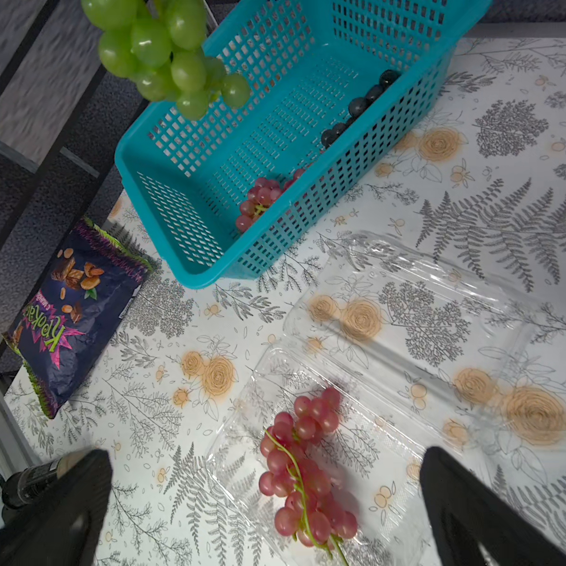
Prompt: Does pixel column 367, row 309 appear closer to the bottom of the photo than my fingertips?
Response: no

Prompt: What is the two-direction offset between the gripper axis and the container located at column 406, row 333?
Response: right 13.5 centimeters / down 8.3 centimeters

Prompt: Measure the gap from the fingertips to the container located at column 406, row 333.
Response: 24.4 centimeters

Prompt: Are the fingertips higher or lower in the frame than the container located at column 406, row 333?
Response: lower

